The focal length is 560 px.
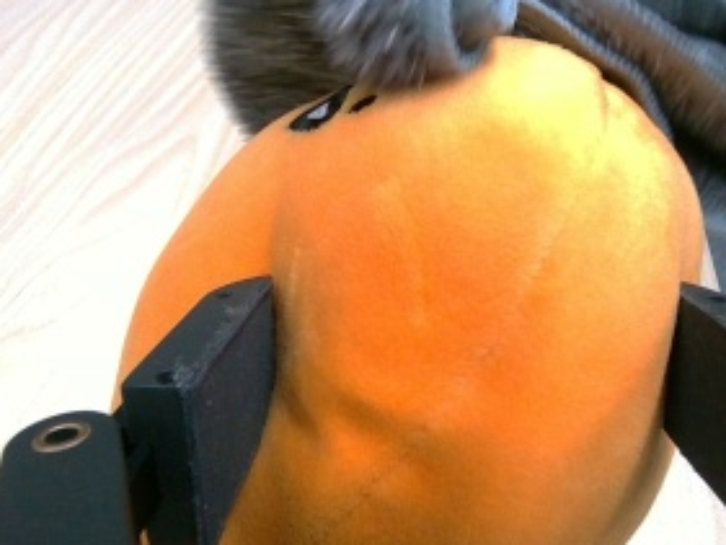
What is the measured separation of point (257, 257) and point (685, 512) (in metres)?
0.146

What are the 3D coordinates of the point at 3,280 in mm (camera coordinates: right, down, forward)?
(-131, 3, 218)

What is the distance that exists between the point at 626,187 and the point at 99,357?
6.96 inches

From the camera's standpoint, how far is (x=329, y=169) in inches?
3.38

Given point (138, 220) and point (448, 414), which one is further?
point (138, 220)

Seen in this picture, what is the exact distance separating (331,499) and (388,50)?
0.069 metres

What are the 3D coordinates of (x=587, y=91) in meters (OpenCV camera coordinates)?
(0.033, -0.026, 0.079)

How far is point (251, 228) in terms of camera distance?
9.6 centimetres

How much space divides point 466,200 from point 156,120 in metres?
0.245

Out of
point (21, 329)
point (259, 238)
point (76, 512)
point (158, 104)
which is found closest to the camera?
point (76, 512)

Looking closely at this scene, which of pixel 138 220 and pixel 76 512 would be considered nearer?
pixel 76 512

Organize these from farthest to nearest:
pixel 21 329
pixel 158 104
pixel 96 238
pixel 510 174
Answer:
pixel 158 104 → pixel 96 238 → pixel 21 329 → pixel 510 174

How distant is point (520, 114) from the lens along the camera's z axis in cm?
7.6

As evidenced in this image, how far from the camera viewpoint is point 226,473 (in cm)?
7.5

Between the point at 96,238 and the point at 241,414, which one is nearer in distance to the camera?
the point at 241,414

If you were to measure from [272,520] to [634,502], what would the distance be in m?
0.055

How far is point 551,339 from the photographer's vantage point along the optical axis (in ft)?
0.237

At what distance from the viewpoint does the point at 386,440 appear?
0.247ft

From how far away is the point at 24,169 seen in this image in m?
0.259

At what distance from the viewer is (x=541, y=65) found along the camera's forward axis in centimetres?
8.0

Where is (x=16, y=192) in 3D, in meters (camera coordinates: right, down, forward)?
(-0.145, -0.034, 0.249)

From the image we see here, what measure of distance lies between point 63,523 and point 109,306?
6.63 inches

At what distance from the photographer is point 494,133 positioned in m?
0.076
